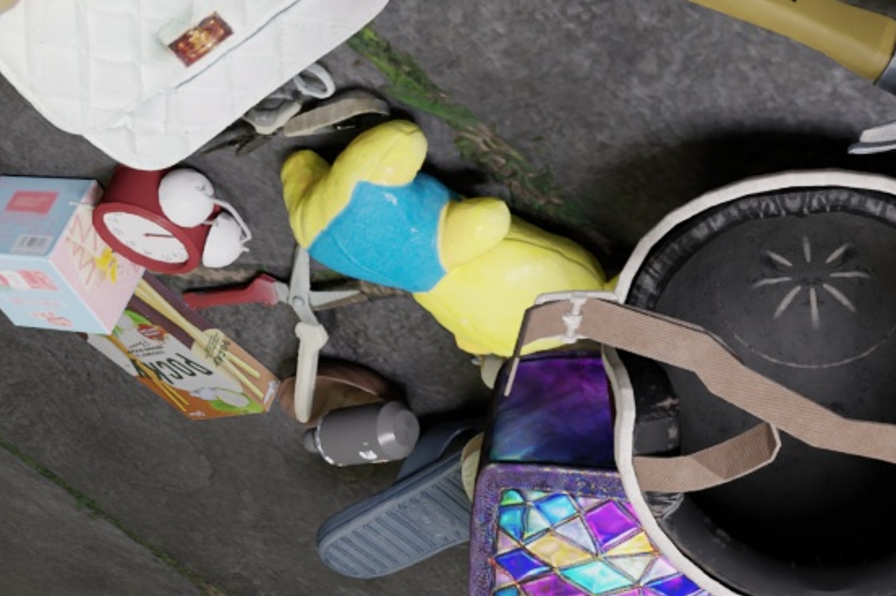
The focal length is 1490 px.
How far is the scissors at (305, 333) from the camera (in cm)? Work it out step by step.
Edge pixels: (187, 292), (309, 422)
Actual span across the view: about 13.6 cm
Span in the image = sqrt((309 - 187)^2 + (422 - 292)^2) = 178 px
Depth = focal length * actual span / span in the image = 1490 * 13.6 / 178 = 113.8 cm
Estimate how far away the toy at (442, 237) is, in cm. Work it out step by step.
Edge pixels: (284, 160), (519, 332)
Actual span across the view: about 18.5 cm
Span in the image = sqrt((519 - 284)^2 + (332 - 160)^2) = 291 px
Depth = focal length * actual span / span in the image = 1490 * 18.5 / 291 = 94.7 cm
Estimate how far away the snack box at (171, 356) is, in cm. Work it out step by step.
Edge pixels: (132, 296), (269, 410)
Actual span across the view: about 14.9 cm
Span in the image = sqrt((269 - 132)^2 + (410 - 296)^2) = 178 px
Depth = focal length * actual span / span in the image = 1490 * 14.9 / 178 = 124.7 cm
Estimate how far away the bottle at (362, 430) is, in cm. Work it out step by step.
Edge pixels: (304, 441), (419, 428)
Actual span across the view: about 9.2 cm
Span in the image = sqrt((419 - 304)^2 + (441 - 428)^2) = 116 px
Depth = focal length * actual span / span in the image = 1490 * 9.2 / 116 = 118.2 cm
